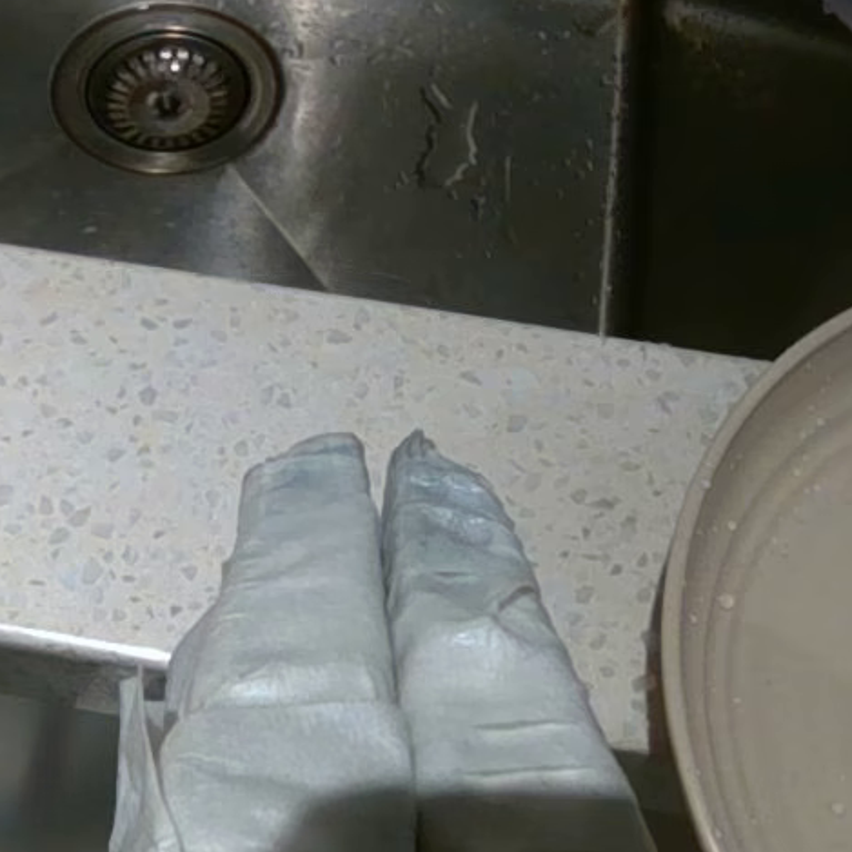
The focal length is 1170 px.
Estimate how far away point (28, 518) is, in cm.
26.0
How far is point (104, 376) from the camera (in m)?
0.27
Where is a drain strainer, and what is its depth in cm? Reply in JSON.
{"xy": [166, 88], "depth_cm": 61.3}
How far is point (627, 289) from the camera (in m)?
0.54
